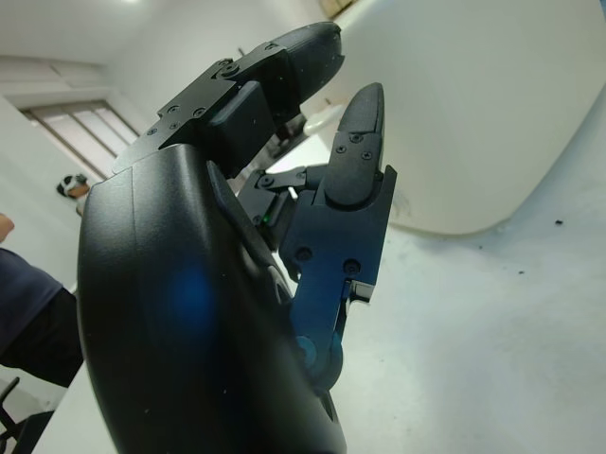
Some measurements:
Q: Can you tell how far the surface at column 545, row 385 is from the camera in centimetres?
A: ~12.5cm
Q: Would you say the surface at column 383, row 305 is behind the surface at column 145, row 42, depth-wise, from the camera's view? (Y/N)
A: N
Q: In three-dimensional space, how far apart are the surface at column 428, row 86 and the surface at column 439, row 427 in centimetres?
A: ~17.6cm
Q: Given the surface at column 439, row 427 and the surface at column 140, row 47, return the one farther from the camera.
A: The surface at column 140, row 47
